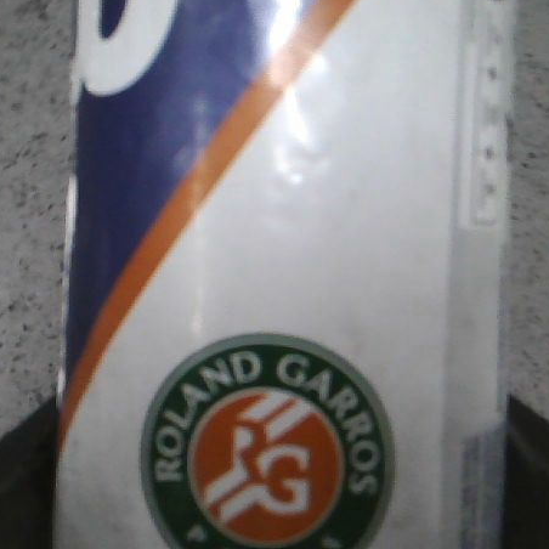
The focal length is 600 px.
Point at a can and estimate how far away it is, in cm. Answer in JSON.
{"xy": [283, 378], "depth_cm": 7.7}
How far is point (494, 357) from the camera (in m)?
0.091
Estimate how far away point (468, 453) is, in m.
0.085
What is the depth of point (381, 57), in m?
0.076
